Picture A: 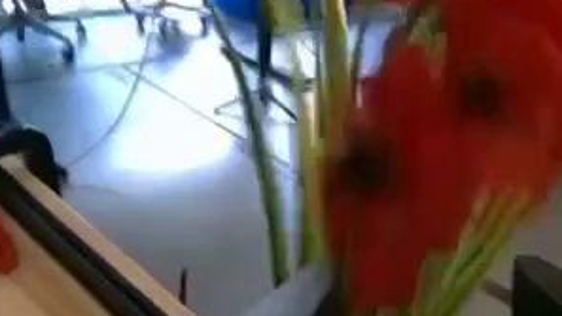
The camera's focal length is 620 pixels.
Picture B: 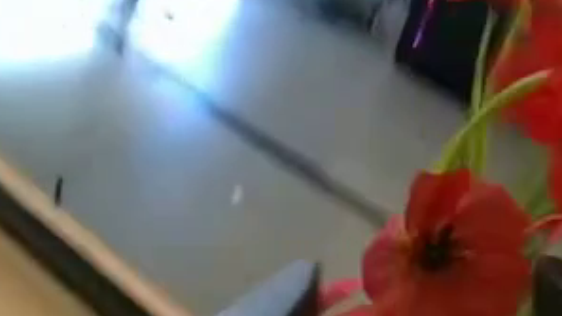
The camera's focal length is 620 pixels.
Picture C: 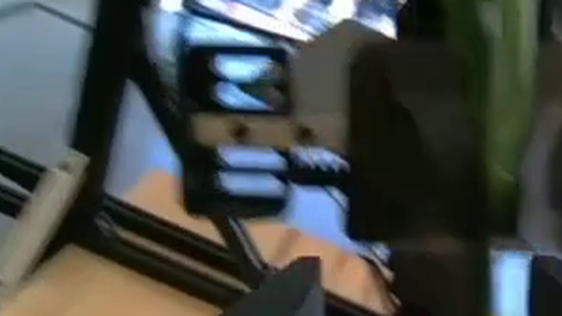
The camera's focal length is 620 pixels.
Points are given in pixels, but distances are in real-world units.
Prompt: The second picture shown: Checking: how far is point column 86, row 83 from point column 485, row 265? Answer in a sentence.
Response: Taking depth into account, point column 86, row 83 and point column 485, row 265 are 89.8 in apart.

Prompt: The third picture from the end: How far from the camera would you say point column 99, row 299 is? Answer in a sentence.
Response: The camera sees point column 99, row 299 at a depth of 19.1 in.

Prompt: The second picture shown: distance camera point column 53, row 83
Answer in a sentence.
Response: Point column 53, row 83 lies at roughly 87.3 in from the camera.

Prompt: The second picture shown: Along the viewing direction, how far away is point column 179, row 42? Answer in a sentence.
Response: Point column 179, row 42 lies at roughly 104.5 in from the camera.

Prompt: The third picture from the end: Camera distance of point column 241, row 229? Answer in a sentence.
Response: The camera's distance to point column 241, row 229 comes out to 85.1 in.

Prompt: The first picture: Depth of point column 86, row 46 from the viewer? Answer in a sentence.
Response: The z-distance from the camera to point column 86, row 46 is 141.2 in.

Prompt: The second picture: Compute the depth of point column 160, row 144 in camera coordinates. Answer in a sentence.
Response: By my estimate, point column 160, row 144 is 81.6 in from the camera.

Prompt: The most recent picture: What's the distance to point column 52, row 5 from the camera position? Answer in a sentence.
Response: Point column 52, row 5 appears at a camera distance of 129.5 in.

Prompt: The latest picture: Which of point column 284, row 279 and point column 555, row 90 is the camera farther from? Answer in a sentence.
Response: Out of point column 284, row 279 and point column 555, row 90, the one further from the camera is point column 555, row 90.

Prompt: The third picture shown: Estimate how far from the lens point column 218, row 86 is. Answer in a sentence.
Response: The camera is separated from point column 218, row 86 by 7.6 in.

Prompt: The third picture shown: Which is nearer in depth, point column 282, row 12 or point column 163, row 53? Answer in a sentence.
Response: Between point column 282, row 12 and point column 163, row 53, the one that comes first in depth is point column 163, row 53.

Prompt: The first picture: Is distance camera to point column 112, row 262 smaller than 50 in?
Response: Yep.

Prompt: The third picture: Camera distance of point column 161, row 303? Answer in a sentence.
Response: The distance between the lens and point column 161, row 303 is 24.6 in.

